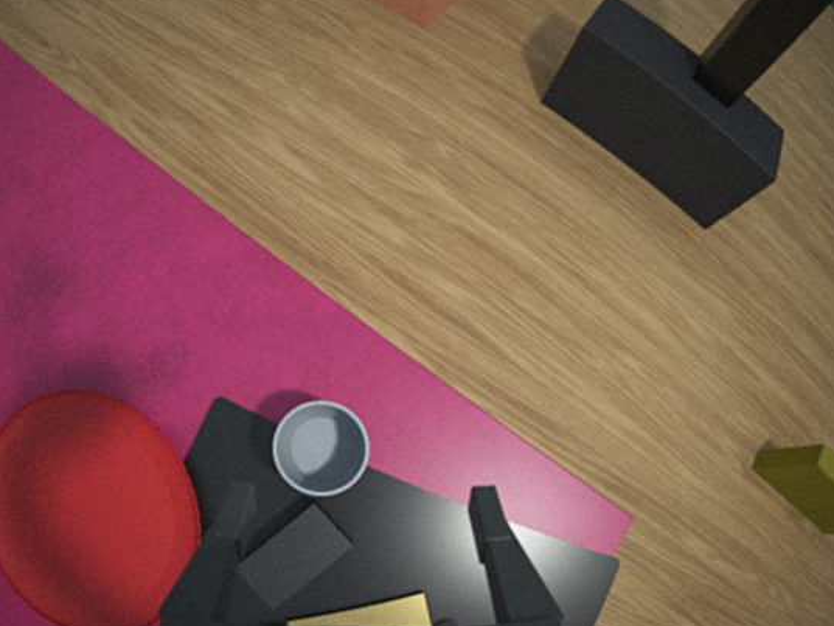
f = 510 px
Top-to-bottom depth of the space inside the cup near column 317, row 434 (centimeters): 5.7 centimeters
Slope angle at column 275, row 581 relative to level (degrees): 0 degrees
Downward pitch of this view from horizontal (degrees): 72 degrees
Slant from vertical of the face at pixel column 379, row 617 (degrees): 90 degrees
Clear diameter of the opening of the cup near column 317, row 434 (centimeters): 8.2 centimeters
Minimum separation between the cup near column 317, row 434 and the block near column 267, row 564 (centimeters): 1.4 centimeters
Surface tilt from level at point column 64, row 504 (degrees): 0 degrees
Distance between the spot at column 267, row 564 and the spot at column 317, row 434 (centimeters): 14.4 centimeters
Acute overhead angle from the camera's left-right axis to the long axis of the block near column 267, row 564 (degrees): 43 degrees
